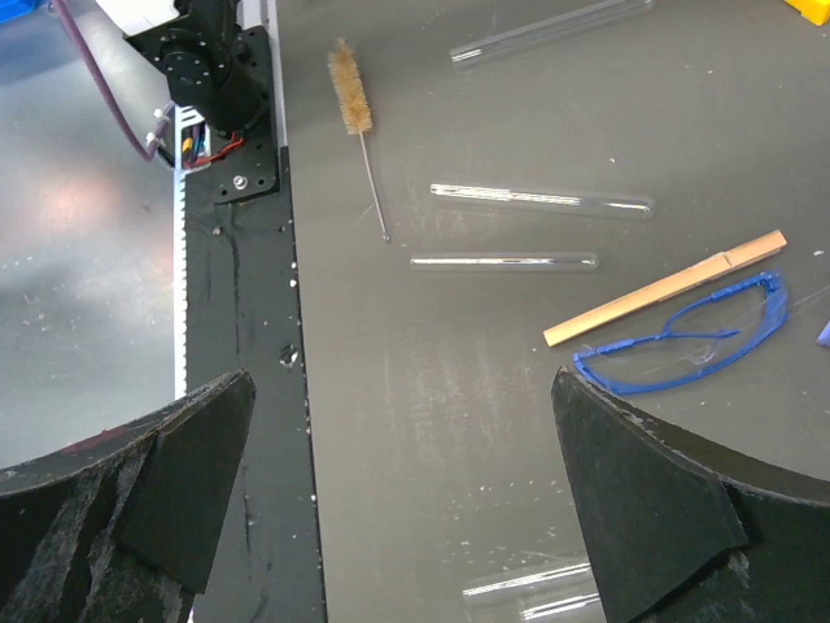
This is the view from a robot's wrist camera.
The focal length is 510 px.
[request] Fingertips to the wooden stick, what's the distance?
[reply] 28.8 centimeters
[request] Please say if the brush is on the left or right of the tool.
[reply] left
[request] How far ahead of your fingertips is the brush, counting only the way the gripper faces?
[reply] 39.0 centimeters
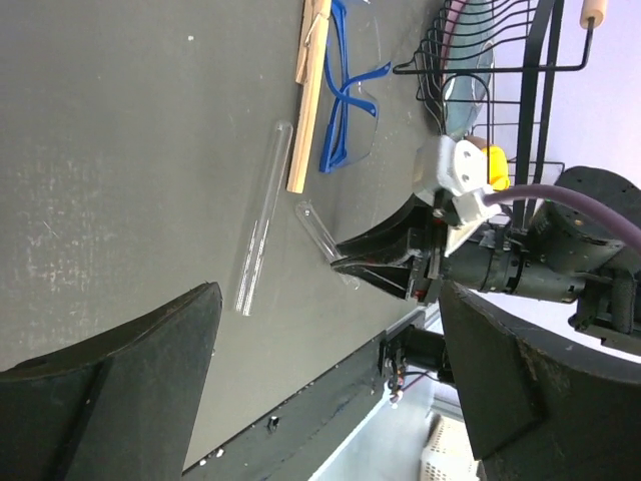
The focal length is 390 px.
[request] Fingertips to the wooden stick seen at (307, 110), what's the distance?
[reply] 20.6 centimeters
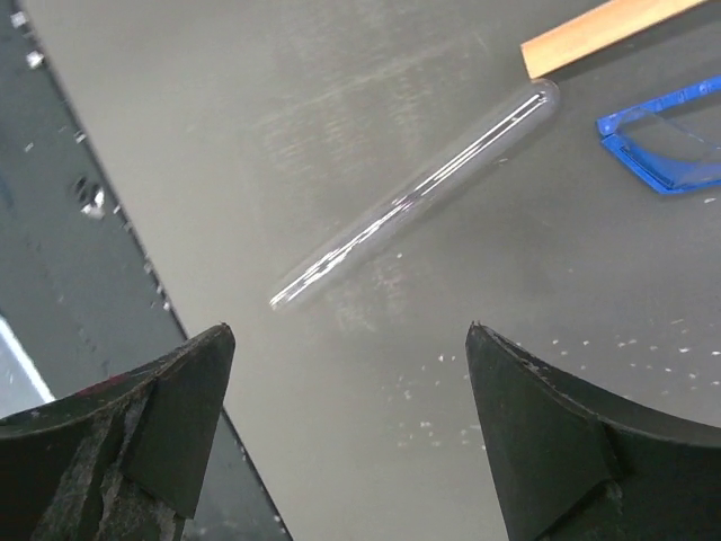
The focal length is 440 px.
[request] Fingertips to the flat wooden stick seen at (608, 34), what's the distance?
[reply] 13.3 centimeters
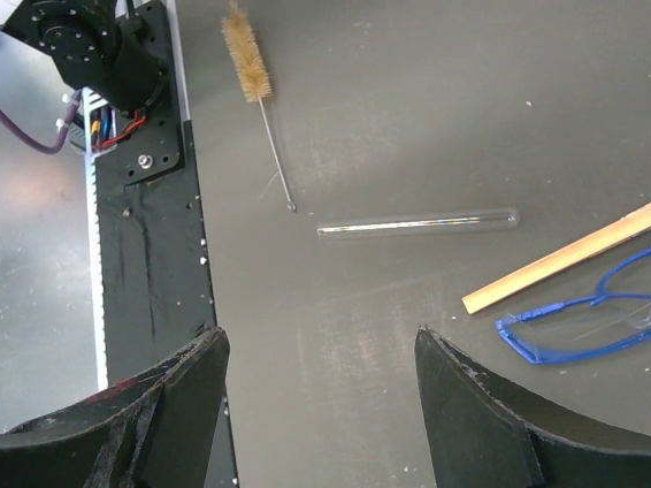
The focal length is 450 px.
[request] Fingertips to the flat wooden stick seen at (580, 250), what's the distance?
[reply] 22.1 centimeters
